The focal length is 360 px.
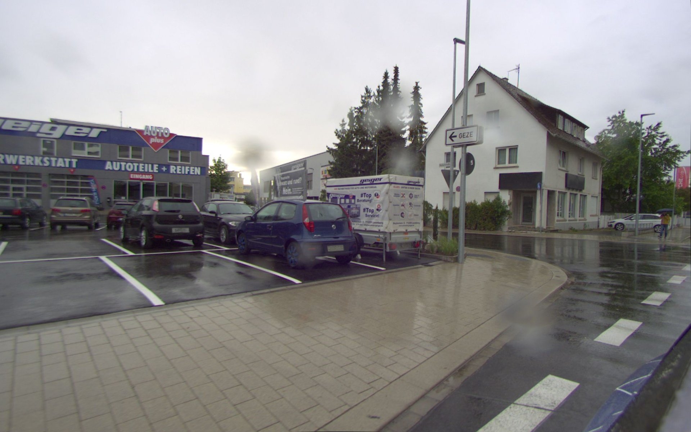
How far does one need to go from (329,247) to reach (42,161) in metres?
37.9

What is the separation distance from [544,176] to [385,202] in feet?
63.5

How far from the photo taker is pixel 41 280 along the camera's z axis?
18.6ft

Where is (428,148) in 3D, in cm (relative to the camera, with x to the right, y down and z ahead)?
(752, -517, 3055)

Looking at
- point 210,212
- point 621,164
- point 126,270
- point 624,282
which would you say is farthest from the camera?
point 621,164

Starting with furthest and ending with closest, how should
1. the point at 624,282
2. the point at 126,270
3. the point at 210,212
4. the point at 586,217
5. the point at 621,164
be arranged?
the point at 621,164 → the point at 586,217 → the point at 210,212 → the point at 624,282 → the point at 126,270

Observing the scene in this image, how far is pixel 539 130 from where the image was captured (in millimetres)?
24057

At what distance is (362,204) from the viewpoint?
9.61 meters

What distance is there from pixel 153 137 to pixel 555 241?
40.8 m

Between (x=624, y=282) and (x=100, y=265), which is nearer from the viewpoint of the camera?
(x=100, y=265)

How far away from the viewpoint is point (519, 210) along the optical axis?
25865mm

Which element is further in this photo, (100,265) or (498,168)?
(498,168)

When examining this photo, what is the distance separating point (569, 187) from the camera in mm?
26586

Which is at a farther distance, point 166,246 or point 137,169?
point 137,169

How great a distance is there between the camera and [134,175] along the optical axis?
36.6m

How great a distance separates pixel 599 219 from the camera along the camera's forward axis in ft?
107

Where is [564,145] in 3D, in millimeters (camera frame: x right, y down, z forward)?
(16042, -4559, 25683)

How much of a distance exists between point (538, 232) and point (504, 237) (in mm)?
2473

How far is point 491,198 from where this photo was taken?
85.1ft

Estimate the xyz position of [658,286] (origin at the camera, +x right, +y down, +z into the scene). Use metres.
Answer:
(6.69, 1.51, 7.53)

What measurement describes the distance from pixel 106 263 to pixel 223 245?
4316mm

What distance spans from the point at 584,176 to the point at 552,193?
5.62 m

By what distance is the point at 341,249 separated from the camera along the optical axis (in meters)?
7.83
